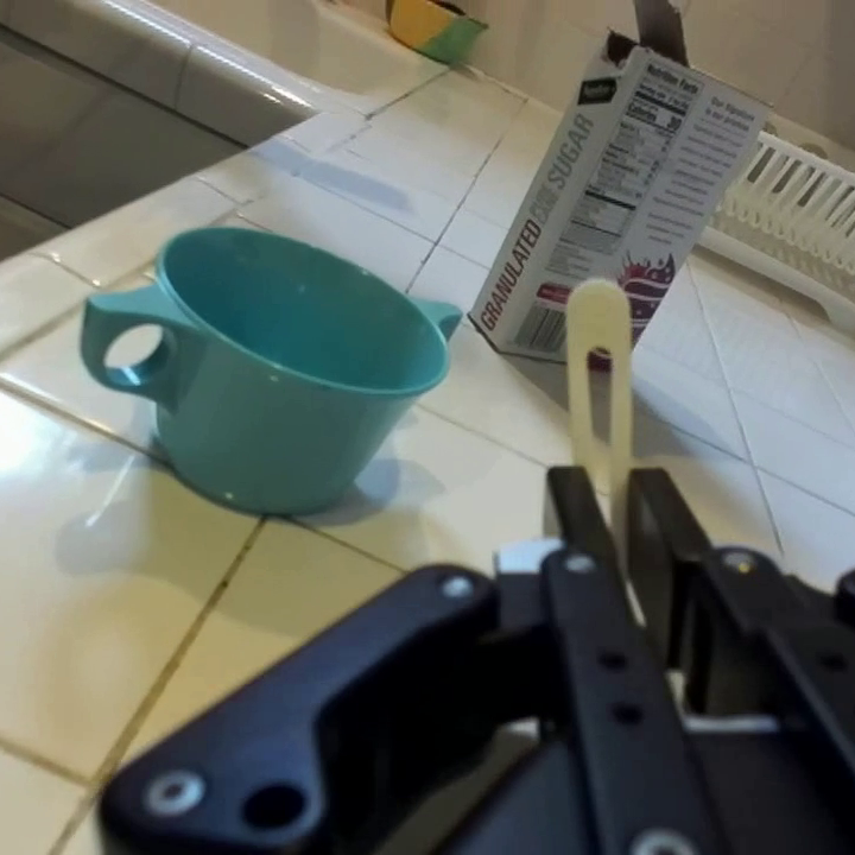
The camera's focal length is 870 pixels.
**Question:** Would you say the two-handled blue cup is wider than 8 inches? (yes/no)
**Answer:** No

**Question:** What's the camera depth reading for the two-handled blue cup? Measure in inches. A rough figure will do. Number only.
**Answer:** 10

